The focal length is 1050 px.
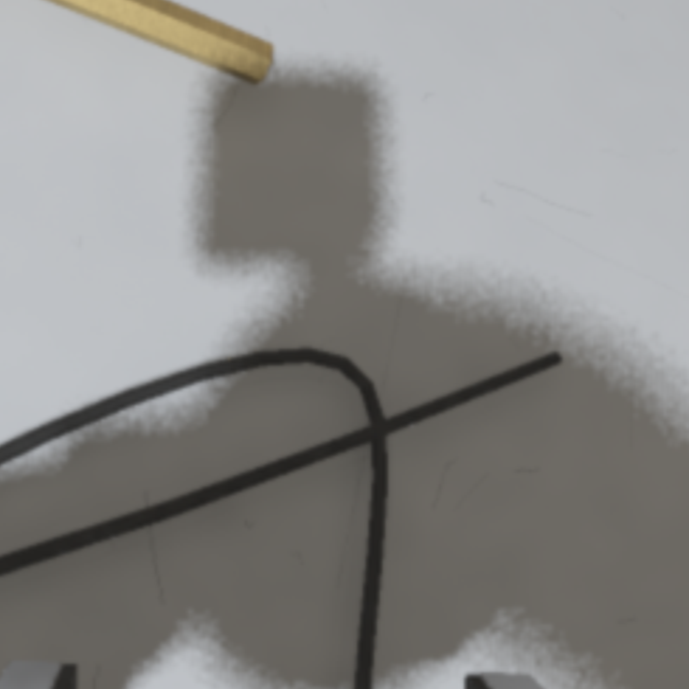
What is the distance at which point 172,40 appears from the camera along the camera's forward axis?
23.2 centimetres

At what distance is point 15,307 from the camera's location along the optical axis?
0.188 m

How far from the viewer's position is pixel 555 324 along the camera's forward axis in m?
0.254

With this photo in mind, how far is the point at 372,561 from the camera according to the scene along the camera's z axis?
19.5 centimetres

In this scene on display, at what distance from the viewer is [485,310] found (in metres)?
0.245

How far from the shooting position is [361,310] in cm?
22.7

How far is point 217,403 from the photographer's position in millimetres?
199
